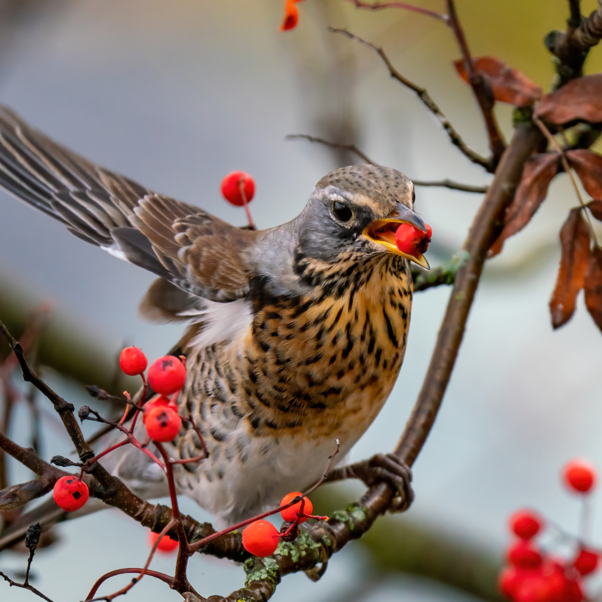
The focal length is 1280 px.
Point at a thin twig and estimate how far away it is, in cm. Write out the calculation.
Pixel: (426, 102)
Edges: (332, 27), (492, 170)
Apparent size = sqrt((492 - 332)^2 + (170 - 27)^2) = 215 px
Actual size: about 7.0 cm
Distance from the camera = focal length * actual size / apparent size = 1280 * 7.0 / 215 = 41.7 cm
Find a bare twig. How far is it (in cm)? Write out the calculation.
Pixel: (370, 161)
Edges: (287, 135), (484, 191)
Apparent size = sqrt((484 - 287)^2 + (191 - 135)^2) = 205 px
Actual size: about 6.9 cm
Distance from the camera = focal length * actual size / apparent size = 1280 * 6.9 / 205 = 43.1 cm
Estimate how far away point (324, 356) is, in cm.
44.2
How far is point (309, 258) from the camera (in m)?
0.437
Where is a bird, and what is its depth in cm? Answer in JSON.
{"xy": [238, 306], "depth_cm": 45.3}
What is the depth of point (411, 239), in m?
0.376
